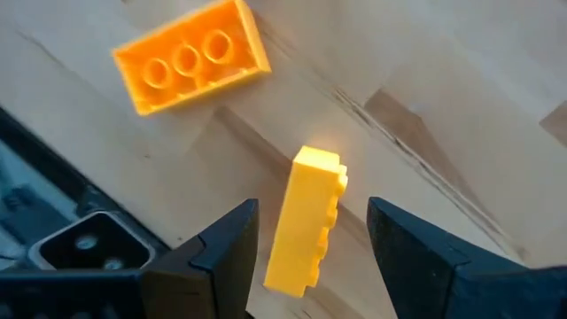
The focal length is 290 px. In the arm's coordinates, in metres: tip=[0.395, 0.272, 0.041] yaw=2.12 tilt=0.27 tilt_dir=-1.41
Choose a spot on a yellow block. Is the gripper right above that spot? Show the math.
Yellow block: pixel (307, 222)
Spot straight below the gripper: (320, 199)
Offset right in the image ≈ -0.005 m
Offset up in the image ≈ -0.011 m
Image right, in the arm's axes = (cos(yaw), sin(yaw)) = (cos(2.12), sin(2.12)) = (-0.522, 0.853)
Image up, in the arm's axes = (-sin(yaw), cos(yaw)) = (-0.853, -0.522)
Move = offset right · image right + offset up · image up = -0.005 · (-0.522, 0.853) + (-0.011) · (-0.853, -0.522) = (0.012, 0.001) m
Goal = tip + move = (0.395, 0.272) + (0.012, 0.001) = (0.407, 0.273) m
Length of the move = √(0.012² + 0.001²) = 0.012 m
Lined up (within 0.02 m)? 0.012 < 0.02, so yes
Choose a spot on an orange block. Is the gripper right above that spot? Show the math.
Orange block: pixel (190, 55)
Spot straight below the gripper: (320, 199)
Offset right in the image ≈ -0.061 m
Offset up in the image ≈ 0.059 m
Image right, in the arm's axes = (cos(yaw), sin(yaw)) = (cos(2.12), sin(2.12)) = (-0.522, 0.853)
Image up, in the arm's axes = (-sin(yaw), cos(yaw)) = (-0.853, -0.522)
Move = offset right · image right + offset up · image up = -0.061 · (-0.522, 0.853) + 0.059 · (-0.853, -0.522) = (-0.018, -0.083) m
Goal = tip + move = (0.395, 0.272) + (-0.018, -0.083) = (0.377, 0.189) m
Length of the move = √((-0.018)² + (-0.083)²) = 0.085 m
Lined up (within 0.02 m)? 0.085 ≥ 0.02, so no
